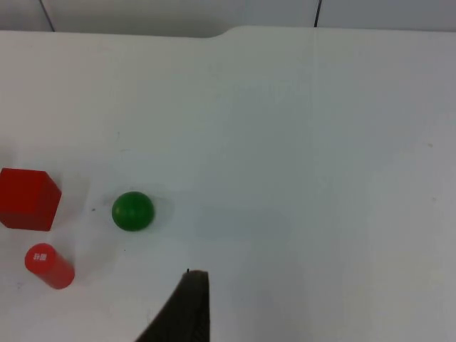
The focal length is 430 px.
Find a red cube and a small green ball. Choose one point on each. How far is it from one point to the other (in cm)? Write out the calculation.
Red cube: at (30, 195), depth ~ 44.7 cm
Small green ball: at (133, 210), depth ~ 45.3 cm
Offset across the image ~ 10.4 cm
Depth offset = 45.3 - 44.7 = 0.6 cm
Straight-line distance = sqrt(offset across the image**2 + depth offset**2) = sqrt(10.4**2 + 0.6**2) = 10.4 cm
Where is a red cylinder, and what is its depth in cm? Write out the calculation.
Location: (45, 263)
Edges: (40, 278), (59, 255)
Apparent span = sqrt((59 - 40)**2 + (278 - 255)**2) = 30 px
Actual span ~ 2.7 cm
Distance = focal length * actual span / apparent span = 430 * 2.7 / 30 = 38.7 cm
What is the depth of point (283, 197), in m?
0.501
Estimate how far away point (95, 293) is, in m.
0.446
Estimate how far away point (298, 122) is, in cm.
55.5
